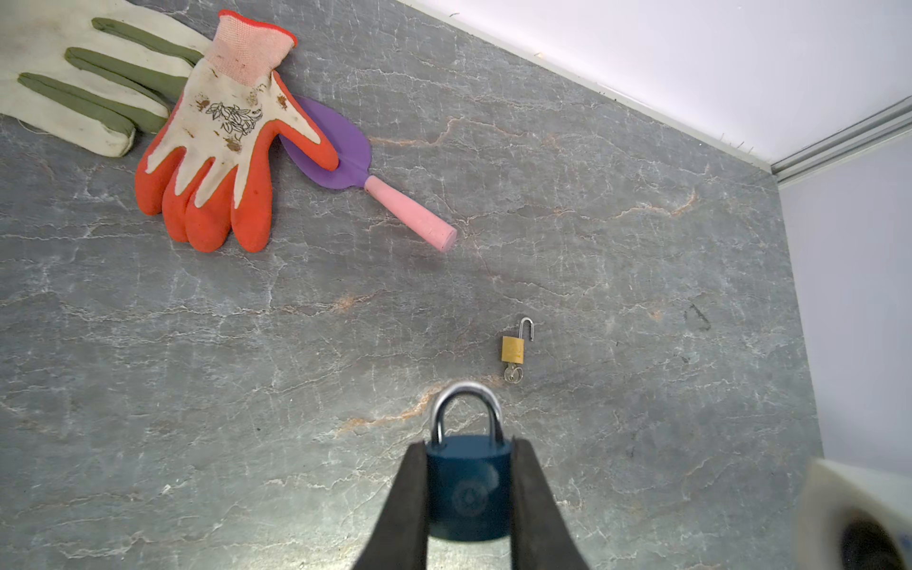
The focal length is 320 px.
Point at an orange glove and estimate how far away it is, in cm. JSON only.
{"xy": [204, 179], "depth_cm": 26.4}
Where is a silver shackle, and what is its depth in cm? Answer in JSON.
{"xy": [438, 410], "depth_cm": 9.2}
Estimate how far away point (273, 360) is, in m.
0.27
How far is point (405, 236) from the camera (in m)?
0.33
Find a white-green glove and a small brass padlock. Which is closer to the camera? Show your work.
White-green glove: at (96, 60), depth ≈ 26.9 cm
Small brass padlock: at (514, 345), depth ≈ 33.3 cm
Compare the depths: 26.9 < 33.3
Closer to the camera: white-green glove
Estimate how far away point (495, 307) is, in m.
0.35
